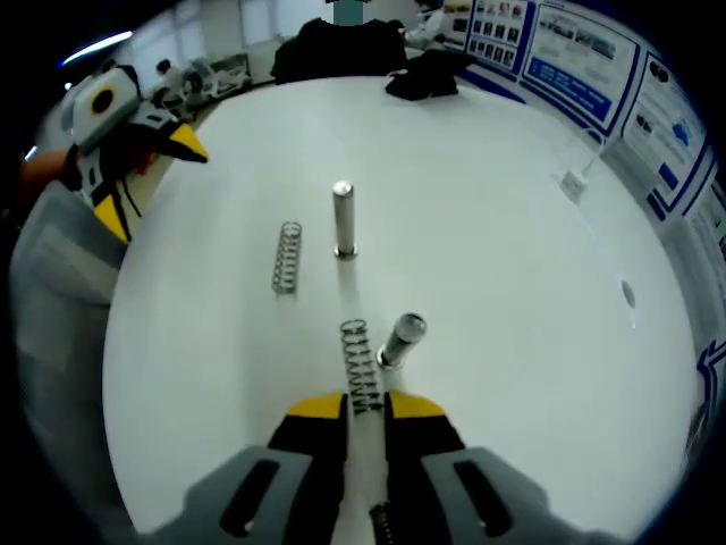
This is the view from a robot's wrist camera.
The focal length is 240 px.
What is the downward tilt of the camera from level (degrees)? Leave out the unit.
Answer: 59
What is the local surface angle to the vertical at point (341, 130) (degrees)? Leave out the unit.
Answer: 90
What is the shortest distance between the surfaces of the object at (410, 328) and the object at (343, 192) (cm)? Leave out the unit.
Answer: 6.4
